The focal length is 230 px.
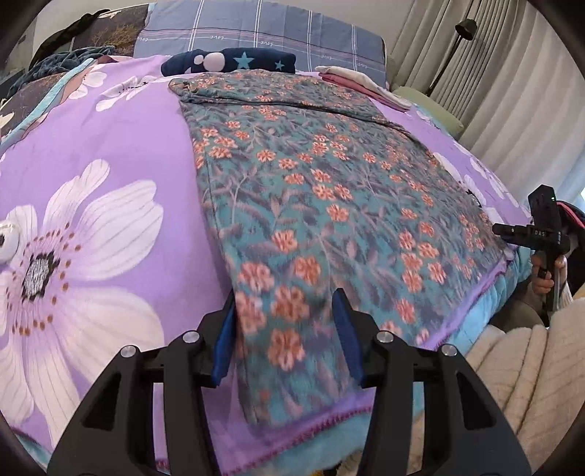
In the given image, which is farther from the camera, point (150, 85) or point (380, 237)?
point (150, 85)

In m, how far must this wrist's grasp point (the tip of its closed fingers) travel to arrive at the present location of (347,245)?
0.05

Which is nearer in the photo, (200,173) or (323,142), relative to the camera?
(200,173)

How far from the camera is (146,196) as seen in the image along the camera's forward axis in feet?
0.47

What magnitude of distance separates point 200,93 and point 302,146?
0.540ft

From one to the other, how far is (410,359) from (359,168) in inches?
8.24

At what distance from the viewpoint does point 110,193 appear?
0.451 feet

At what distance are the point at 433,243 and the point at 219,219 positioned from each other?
0.18 m

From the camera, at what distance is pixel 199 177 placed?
159mm

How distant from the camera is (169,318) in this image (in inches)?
3.86

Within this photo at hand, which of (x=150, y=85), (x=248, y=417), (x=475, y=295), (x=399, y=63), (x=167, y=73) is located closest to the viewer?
(x=248, y=417)

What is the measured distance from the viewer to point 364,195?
0.20 metres

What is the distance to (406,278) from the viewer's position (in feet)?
0.47

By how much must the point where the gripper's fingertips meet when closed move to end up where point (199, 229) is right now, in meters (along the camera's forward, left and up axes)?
(0.003, 0.056, 0.040)

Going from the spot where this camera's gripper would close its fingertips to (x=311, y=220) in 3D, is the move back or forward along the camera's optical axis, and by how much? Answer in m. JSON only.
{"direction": "forward", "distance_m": 0.024}

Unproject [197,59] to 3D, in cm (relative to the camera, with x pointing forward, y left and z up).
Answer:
(41.2, 23.9, 46.4)

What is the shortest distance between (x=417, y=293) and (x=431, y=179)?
0.24 metres

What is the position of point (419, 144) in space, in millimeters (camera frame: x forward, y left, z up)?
(370, -261, 187)

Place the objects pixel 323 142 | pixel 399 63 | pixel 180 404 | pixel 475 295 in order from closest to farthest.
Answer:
pixel 180 404
pixel 475 295
pixel 323 142
pixel 399 63

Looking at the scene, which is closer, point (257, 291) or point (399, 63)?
point (257, 291)

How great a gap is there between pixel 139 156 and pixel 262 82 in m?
0.31

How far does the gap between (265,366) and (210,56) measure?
64.7 cm

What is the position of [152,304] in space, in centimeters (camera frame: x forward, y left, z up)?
(10.0, 7.3, -3.5)

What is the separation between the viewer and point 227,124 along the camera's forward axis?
219mm

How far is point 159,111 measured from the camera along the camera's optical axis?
229 mm

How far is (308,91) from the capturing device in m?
0.39

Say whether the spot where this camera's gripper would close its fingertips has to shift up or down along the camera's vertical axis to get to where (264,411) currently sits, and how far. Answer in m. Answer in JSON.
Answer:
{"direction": "down", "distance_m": 0.044}
